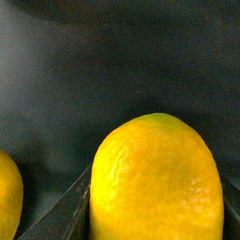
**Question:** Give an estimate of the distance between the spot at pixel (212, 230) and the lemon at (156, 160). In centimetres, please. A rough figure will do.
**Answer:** 3 cm

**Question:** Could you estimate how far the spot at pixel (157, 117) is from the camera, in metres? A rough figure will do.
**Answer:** 0.08 m

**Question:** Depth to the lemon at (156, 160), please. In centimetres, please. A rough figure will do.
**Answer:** 6 cm

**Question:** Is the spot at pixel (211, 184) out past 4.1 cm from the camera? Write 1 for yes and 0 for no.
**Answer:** 1

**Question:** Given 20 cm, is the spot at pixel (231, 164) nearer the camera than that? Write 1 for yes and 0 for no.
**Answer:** 1

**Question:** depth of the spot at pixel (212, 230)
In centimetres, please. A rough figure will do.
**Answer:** 6 cm

